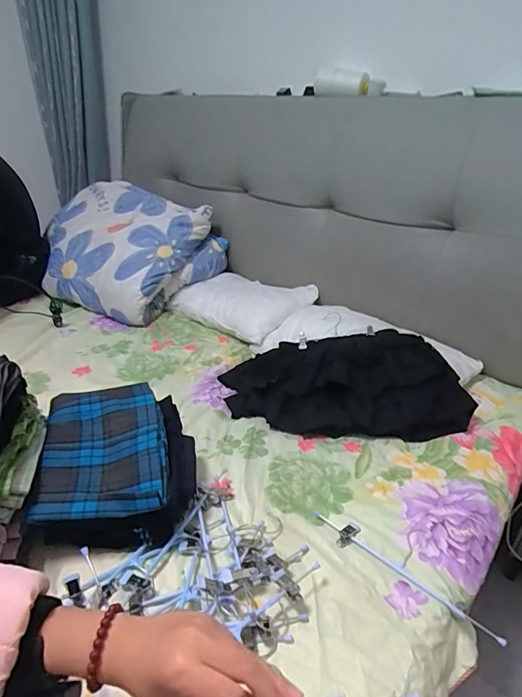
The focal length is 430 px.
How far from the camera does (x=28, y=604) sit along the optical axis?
0.324m

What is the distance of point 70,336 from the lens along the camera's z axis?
127.1 centimetres

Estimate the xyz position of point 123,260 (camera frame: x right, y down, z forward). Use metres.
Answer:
(-0.428, -0.274, 1.324)

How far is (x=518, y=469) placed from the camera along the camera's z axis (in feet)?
2.797

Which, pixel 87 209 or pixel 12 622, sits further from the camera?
pixel 87 209

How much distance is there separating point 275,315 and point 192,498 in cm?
64.6

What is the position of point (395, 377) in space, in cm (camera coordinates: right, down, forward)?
(29.6, 6.3, 93.6)

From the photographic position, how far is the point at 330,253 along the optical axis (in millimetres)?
1269

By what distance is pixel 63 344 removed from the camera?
4.017ft

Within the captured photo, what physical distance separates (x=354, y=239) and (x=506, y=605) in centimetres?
98.6

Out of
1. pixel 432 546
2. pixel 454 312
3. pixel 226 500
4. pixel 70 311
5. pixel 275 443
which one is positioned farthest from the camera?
pixel 70 311

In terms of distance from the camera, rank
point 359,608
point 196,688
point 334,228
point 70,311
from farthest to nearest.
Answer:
point 70,311
point 334,228
point 359,608
point 196,688

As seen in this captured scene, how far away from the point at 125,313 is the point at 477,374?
1.020m

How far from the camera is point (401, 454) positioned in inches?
34.34

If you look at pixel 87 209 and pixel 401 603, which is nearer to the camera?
pixel 401 603

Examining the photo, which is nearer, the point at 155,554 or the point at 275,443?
the point at 155,554

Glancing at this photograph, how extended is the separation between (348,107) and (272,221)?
0.390m

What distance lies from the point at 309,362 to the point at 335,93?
2.668ft

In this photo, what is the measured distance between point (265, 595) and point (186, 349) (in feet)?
2.433

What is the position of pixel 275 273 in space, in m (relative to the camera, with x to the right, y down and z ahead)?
(0.048, -0.248, 1.401)

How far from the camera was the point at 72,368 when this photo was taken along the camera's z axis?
43.95 inches

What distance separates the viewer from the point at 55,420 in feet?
2.383

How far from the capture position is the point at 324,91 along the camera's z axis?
1.261 metres
